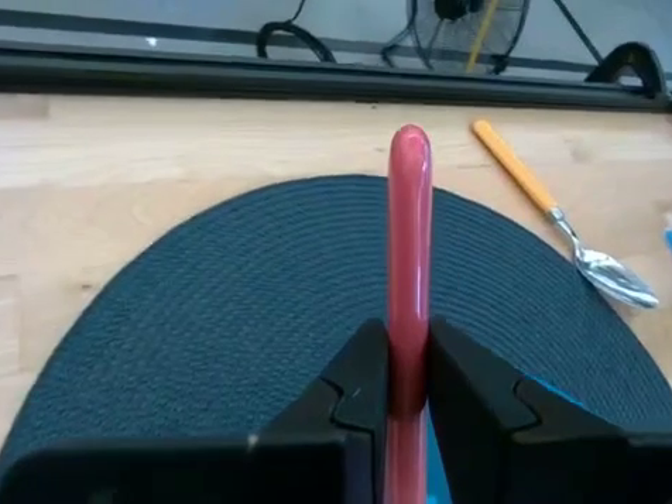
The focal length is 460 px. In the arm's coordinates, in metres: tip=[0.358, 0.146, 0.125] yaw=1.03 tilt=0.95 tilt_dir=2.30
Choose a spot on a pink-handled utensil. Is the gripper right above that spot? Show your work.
Pink-handled utensil: at (411, 236)
Where the gripper would land: (401, 334)
Offset right in the picture ≈ -0.010 m, ignoring height (the point only appears right of the landing spot because of the viewpoint)
Offset up in the picture ≈ 0.010 m
Picture right, in the arm's axes = (cos(yaw), sin(yaw)) = (cos(1.03), sin(1.03)) = (0.515, 0.857)
Picture up, in the arm's axes = (-sin(yaw), cos(yaw)) = (-0.857, 0.515)
Move = offset right × picture right + offset up × picture up = -0.010 × (0.515, 0.857) + 0.010 × (-0.857, 0.515) = (-0.014, -0.003) m
Target = tip + move = (0.358, 0.146) + (-0.014, -0.003) = (0.344, 0.143) m
Length of the move = √((-0.014)² + (-0.003)²) = 0.014 m
Lined up (within 0.02 m)? 0.014 < 0.02, so yes
